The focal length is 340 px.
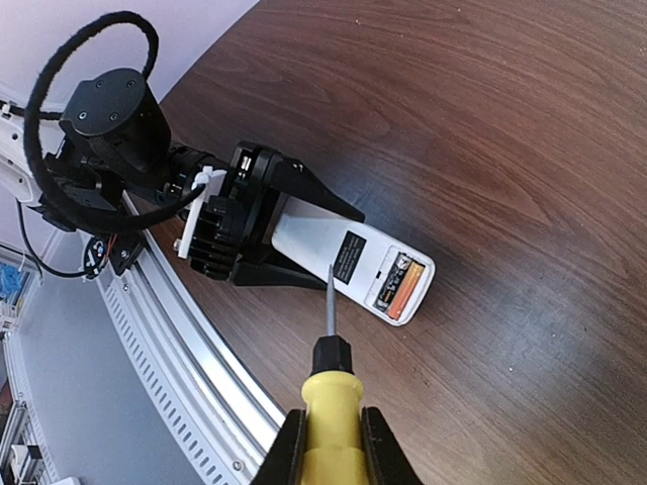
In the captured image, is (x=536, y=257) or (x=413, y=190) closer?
(x=536, y=257)

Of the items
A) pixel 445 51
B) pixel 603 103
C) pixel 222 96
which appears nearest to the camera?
pixel 603 103

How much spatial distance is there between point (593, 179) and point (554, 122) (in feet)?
0.224

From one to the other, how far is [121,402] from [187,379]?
133mm

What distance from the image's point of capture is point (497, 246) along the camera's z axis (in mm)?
257

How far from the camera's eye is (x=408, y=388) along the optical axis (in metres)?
0.248

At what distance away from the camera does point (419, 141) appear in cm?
31.6

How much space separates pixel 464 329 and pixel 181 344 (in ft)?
0.950

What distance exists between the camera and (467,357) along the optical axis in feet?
0.783

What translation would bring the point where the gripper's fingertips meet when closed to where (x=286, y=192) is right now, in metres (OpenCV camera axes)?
(-0.030, -0.087, 0.138)

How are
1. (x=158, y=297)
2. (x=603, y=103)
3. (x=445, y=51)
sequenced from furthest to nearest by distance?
(x=158, y=297) → (x=445, y=51) → (x=603, y=103)

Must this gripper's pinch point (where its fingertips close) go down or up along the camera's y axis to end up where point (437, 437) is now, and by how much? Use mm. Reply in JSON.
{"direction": "down", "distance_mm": 97}

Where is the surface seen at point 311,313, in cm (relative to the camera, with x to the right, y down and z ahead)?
(-1.5, 6.5, 30.0)

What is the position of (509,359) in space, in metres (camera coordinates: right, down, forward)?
(0.137, 0.090, 0.226)

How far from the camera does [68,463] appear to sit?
0.363 m

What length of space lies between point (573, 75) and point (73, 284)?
776mm

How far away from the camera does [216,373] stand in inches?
12.45

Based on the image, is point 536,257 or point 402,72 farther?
point 402,72

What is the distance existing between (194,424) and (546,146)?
17.40 inches

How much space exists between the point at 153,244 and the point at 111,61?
379 mm

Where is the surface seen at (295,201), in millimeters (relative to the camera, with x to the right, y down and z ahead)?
(-26, -31, 269)

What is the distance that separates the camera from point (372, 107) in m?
0.352

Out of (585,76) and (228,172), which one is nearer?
(228,172)

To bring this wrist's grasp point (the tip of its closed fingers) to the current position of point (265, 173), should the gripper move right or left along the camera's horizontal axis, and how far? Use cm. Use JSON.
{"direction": "left", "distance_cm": 4.4}

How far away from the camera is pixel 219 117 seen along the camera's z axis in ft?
1.476

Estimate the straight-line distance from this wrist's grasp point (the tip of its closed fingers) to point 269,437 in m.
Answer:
0.227

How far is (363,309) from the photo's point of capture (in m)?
0.284
